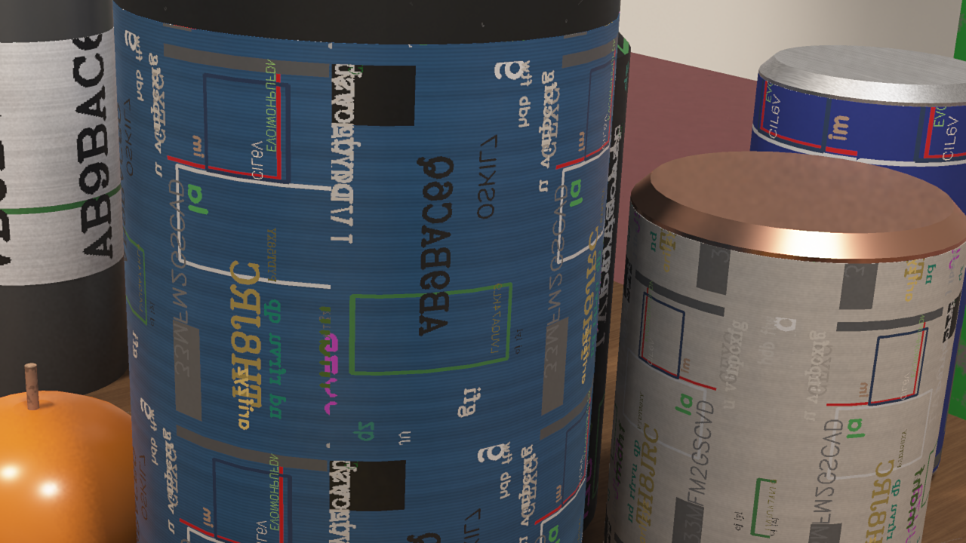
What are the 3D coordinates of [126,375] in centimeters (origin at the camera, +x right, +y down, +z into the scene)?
(-11.9, 3.5, 47.2)

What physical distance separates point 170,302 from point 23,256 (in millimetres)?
218

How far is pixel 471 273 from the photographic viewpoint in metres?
0.224

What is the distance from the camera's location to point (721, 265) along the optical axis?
0.287m

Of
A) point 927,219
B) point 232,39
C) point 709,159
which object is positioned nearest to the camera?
point 232,39

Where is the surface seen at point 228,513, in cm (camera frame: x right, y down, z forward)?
(-4.3, 4.1, 23.8)

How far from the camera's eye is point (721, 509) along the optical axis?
0.302 meters

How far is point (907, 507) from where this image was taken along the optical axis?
1.012ft

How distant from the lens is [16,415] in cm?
30.6

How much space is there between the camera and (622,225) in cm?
390.9

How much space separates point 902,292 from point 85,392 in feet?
0.905

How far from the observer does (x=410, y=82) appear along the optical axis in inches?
8.29

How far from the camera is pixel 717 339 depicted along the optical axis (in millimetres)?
292

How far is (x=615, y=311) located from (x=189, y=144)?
0.344 m

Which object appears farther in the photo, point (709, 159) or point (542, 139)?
point (709, 159)

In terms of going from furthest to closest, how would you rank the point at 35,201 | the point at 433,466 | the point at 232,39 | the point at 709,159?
the point at 35,201
the point at 709,159
the point at 433,466
the point at 232,39

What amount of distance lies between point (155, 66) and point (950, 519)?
0.276 metres

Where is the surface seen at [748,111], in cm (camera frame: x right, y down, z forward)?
(101.0, -60.8, 537.1)

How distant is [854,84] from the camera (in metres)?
0.372

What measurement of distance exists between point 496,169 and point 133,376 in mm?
80

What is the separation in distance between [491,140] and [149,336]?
70mm

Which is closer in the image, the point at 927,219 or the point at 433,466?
the point at 433,466
